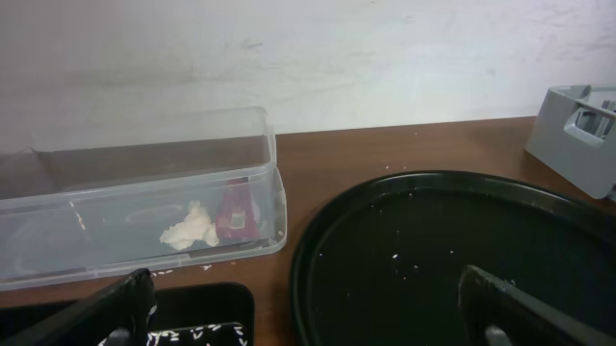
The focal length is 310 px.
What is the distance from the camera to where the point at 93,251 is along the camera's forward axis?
312mm

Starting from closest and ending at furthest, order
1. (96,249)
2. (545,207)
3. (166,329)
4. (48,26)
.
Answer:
(166,329), (96,249), (545,207), (48,26)

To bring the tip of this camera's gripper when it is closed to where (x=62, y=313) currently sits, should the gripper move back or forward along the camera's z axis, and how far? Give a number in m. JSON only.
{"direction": "back", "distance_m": 0.029}

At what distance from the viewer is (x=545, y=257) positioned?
318 millimetres

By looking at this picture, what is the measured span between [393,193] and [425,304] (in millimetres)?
171

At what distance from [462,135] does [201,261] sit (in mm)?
505

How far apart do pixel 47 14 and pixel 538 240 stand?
0.750m

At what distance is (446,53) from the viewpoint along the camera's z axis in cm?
57.5

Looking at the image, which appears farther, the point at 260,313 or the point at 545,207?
the point at 545,207

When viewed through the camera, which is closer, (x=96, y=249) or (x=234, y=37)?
(x=96, y=249)

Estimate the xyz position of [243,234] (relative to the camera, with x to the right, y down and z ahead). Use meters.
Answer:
(-0.070, 0.066, 0.339)

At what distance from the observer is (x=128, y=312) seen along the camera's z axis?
0.081 meters

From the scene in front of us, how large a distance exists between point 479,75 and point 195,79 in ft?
1.760

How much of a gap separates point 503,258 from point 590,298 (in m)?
0.070

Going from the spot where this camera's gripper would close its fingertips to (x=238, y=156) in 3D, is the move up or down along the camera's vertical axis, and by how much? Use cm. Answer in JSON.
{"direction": "up", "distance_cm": 6.4}

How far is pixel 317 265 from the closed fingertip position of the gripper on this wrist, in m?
0.233

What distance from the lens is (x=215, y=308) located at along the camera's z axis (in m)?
0.265

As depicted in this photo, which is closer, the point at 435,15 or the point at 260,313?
the point at 260,313

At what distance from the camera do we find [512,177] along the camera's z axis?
0.458 metres

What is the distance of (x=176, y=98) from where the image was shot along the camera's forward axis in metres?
0.577

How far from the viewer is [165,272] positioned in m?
0.325

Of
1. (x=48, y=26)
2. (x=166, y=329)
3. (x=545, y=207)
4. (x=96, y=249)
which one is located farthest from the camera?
(x=48, y=26)

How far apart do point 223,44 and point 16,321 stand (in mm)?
455

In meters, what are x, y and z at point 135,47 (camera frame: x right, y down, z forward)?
(-0.294, -0.214, 0.524)

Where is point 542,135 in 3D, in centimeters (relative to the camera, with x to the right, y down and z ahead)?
(37.3, -6.1, 49.4)

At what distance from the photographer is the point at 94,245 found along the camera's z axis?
307 millimetres

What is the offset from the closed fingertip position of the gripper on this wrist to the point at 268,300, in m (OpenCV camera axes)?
(-0.037, 0.085, 0.198)
